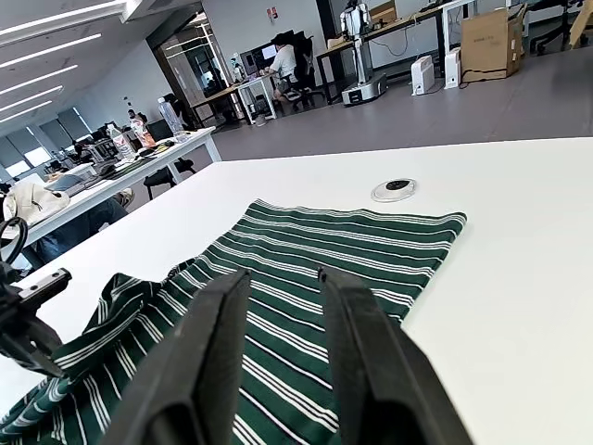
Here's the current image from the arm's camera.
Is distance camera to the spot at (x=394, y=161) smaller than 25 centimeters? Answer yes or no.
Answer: No.
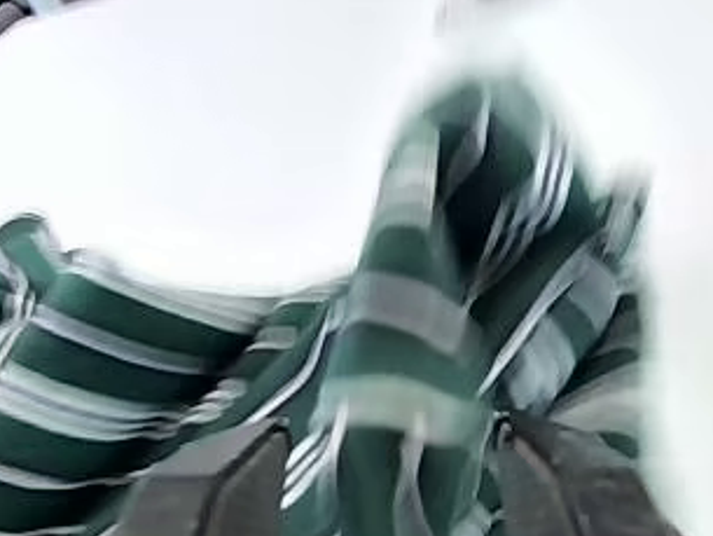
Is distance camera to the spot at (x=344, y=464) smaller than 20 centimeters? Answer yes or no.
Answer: Yes.
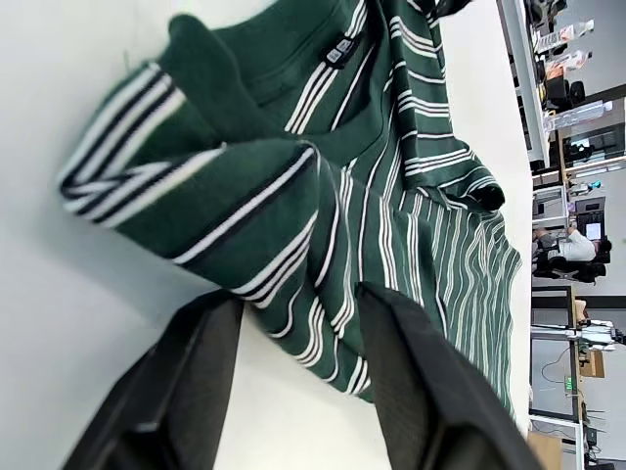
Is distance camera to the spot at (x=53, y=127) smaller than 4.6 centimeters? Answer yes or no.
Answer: No.
